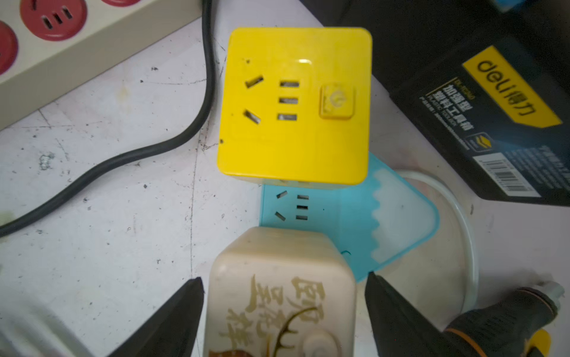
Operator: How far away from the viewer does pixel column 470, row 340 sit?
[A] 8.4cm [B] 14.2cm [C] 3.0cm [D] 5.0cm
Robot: [B] 14.2cm
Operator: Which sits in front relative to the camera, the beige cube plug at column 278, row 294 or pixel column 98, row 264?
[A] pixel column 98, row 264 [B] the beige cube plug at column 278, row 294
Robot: [B] the beige cube plug at column 278, row 294
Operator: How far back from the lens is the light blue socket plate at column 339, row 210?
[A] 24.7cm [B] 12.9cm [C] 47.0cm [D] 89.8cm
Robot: [B] 12.9cm
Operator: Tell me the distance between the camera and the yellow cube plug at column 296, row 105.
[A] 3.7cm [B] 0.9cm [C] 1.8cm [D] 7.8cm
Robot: [D] 7.8cm
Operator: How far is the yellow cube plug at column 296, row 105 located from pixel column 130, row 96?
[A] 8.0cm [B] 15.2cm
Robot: [B] 15.2cm
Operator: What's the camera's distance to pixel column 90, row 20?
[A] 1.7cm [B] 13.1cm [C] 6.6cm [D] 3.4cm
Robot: [B] 13.1cm
